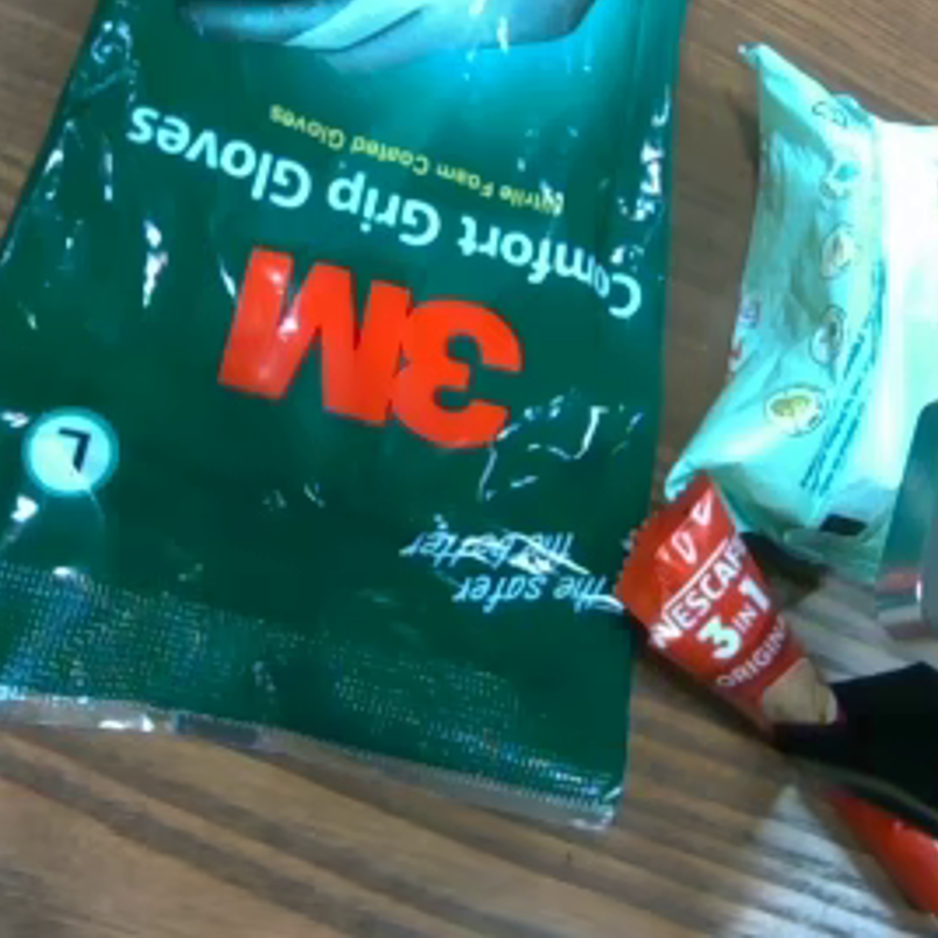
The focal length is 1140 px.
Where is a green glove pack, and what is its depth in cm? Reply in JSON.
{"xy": [281, 498], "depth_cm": 21.2}
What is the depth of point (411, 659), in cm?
21.5
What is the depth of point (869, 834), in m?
0.255
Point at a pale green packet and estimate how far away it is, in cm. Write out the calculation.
Position in the image: (866, 295)
Edges: (794, 550), (878, 121)
Span in the image = sqrt((878 - 794)^2 + (550 - 121)^2) = 437 px
True span: about 10.2 cm
Distance = focal length * true span / span in the image = 1140 * 10.2 / 437 = 26.6 cm
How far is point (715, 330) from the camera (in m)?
0.276
